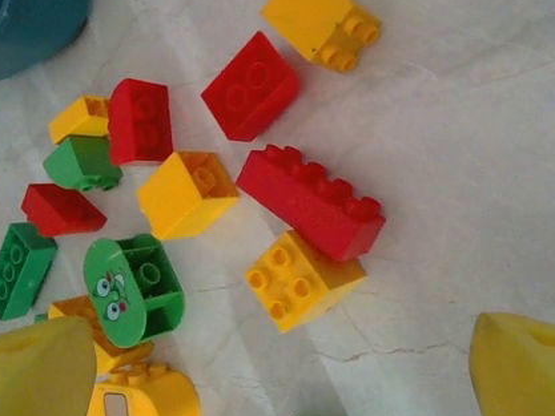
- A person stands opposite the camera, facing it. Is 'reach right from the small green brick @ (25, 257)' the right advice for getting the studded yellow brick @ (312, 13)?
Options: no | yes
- no
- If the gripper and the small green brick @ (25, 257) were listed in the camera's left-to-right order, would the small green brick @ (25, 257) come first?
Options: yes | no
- yes
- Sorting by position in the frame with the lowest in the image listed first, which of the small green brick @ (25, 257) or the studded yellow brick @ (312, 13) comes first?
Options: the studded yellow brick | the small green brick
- the small green brick
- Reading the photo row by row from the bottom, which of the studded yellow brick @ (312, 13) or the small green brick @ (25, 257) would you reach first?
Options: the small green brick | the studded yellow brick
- the small green brick
